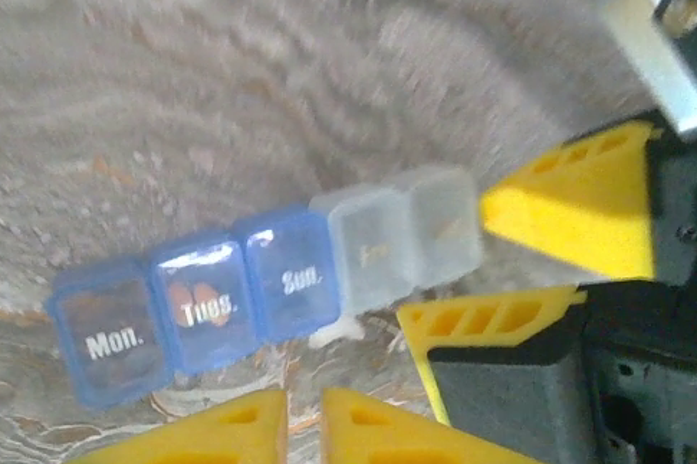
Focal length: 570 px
How wide is the weekly pill box at (259, 286) from the gripper's point of view in inches? Tell me briefly.
Answer: Looks like 1.1 inches.
The weekly pill box at (259, 286) — depth in inches? Tell me briefly.
Answer: The camera is 7.0 inches from the weekly pill box at (259, 286).
Estimate the actual length of the weekly pill box at (259, 286). Answer in inches. Tell me briefly.
Answer: Maybe 1.6 inches.
